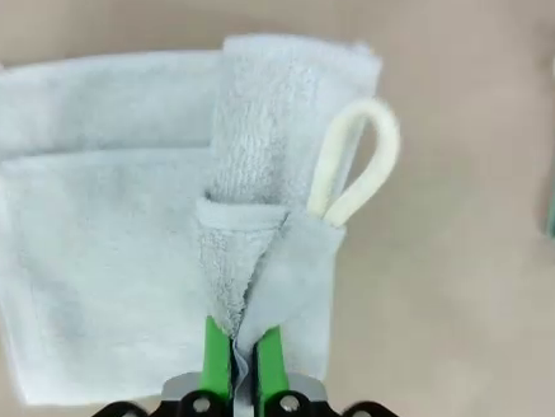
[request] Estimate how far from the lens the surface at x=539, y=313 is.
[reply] 14.3 inches
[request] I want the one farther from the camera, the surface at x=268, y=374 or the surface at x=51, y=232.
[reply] the surface at x=51, y=232
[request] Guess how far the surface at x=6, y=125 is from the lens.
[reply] 7.7 inches
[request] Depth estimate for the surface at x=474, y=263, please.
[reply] 12.3 inches
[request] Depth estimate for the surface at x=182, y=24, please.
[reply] 8.0 inches
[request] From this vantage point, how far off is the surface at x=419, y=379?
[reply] 13.6 inches
